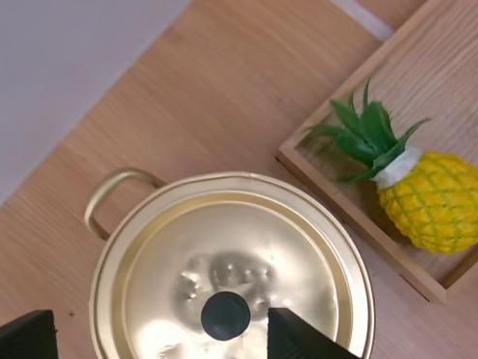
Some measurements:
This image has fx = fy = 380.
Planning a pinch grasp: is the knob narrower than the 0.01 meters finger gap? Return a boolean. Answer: false
